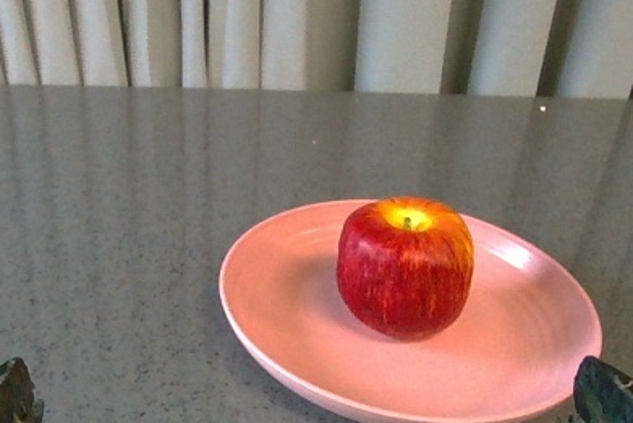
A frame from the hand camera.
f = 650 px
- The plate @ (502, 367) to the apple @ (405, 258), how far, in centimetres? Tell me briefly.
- Straight-line distance, the plate @ (502, 367) to the apple @ (405, 258): 8.0cm.
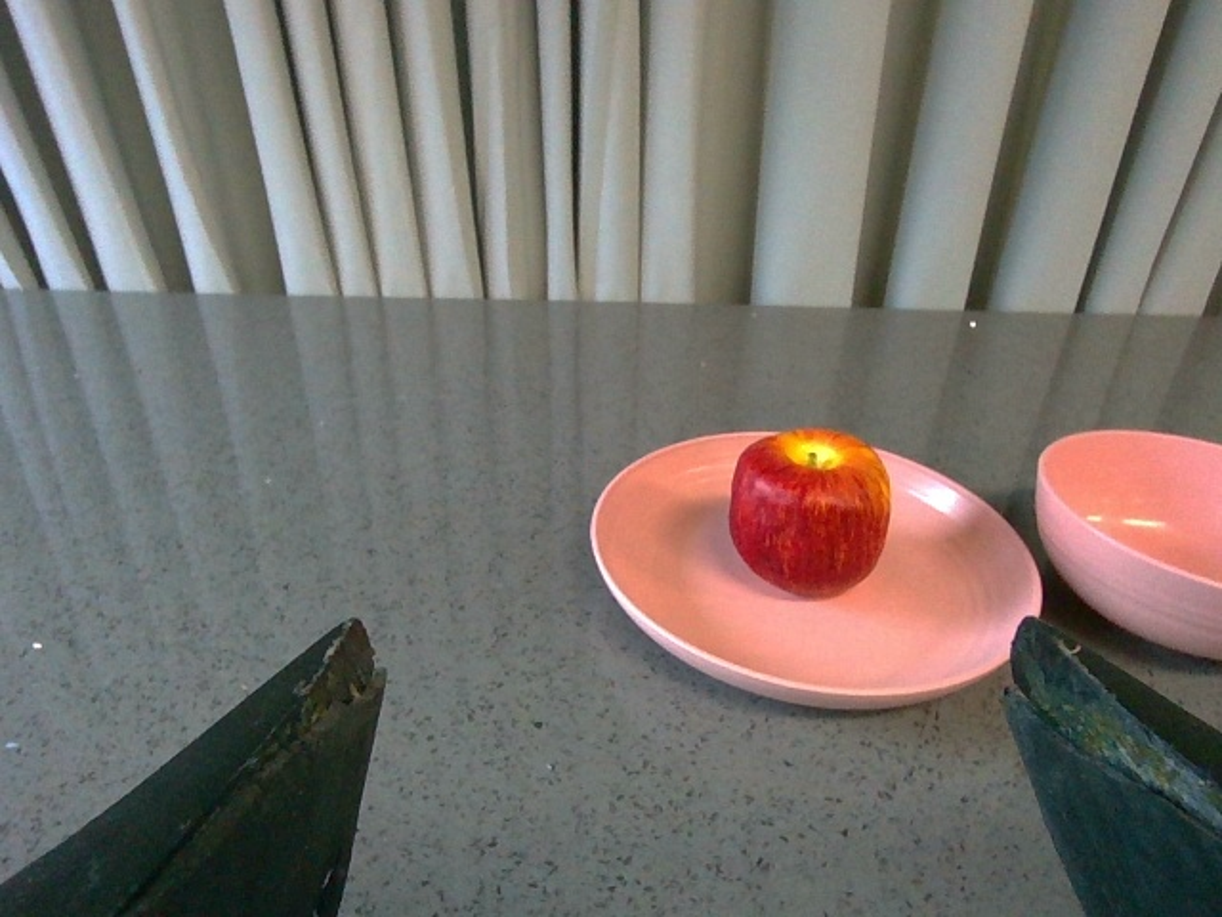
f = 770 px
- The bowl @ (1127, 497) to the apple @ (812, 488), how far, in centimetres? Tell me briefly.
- Straight-line distance, the bowl @ (1127, 497) to the apple @ (812, 488): 19.2cm.
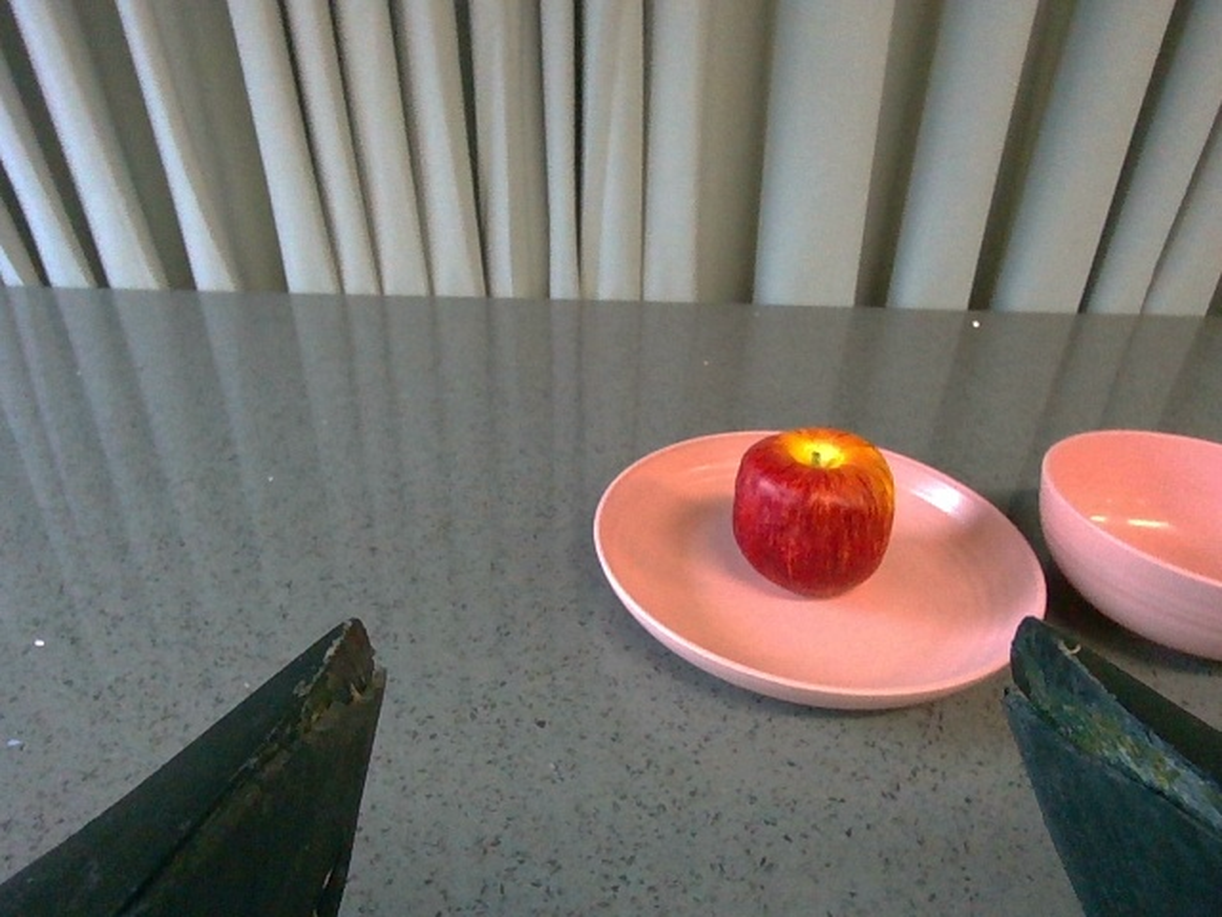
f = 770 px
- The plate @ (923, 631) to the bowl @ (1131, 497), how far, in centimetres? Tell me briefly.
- Straight-line distance, the plate @ (923, 631) to the bowl @ (1131, 497): 14.9cm.
